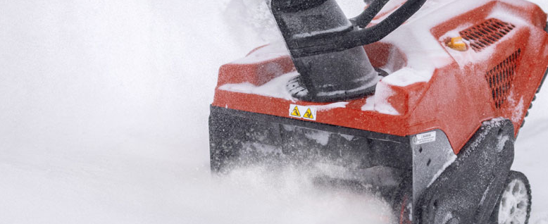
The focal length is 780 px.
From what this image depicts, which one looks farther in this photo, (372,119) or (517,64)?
(517,64)

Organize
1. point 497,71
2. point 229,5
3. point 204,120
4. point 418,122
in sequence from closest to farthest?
point 418,122, point 497,71, point 204,120, point 229,5

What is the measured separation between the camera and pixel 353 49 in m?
2.02

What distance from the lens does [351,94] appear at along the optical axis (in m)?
2.01

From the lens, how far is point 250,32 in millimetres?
3667

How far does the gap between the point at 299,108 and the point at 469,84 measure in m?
0.46

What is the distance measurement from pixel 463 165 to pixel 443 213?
136 millimetres

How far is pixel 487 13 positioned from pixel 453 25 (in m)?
0.20

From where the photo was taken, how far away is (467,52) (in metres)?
2.08

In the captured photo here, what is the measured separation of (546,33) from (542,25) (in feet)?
0.30

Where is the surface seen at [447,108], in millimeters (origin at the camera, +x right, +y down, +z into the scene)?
(441, -9, 1940)

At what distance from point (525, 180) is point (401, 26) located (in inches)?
24.6

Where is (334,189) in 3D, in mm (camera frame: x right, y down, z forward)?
(164, 210, 2091)

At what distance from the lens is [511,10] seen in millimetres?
2436

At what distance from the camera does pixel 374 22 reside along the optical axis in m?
2.41

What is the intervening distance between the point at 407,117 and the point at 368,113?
0.10 metres

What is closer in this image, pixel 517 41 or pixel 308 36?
pixel 308 36

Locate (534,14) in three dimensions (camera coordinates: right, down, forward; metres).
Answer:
(0.85, -0.32, 2.45)

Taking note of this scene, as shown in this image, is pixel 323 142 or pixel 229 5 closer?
pixel 323 142

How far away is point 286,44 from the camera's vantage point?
1.98m

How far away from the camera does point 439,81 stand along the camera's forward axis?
6.28ft

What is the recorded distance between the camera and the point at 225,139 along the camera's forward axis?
2.28 m

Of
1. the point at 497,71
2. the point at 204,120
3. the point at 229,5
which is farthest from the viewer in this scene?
the point at 229,5
